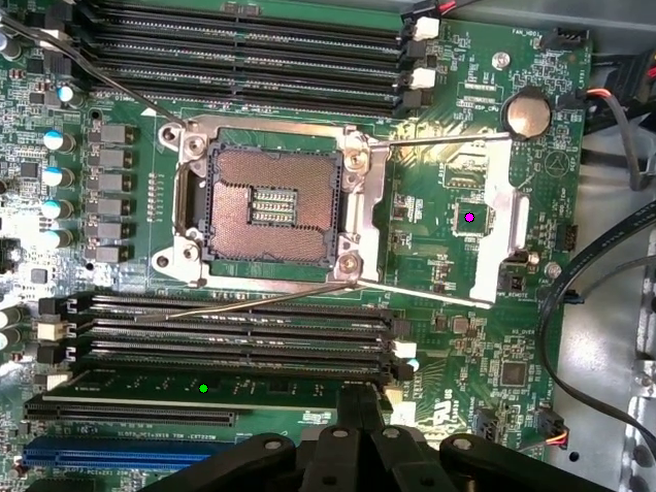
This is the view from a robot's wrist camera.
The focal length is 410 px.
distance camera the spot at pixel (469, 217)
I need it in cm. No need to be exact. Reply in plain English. 19 centimeters, roughly.
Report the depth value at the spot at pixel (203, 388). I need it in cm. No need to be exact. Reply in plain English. That's 17 centimeters.
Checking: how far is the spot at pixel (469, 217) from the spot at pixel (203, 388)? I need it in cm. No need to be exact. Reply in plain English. I get 14 centimeters.
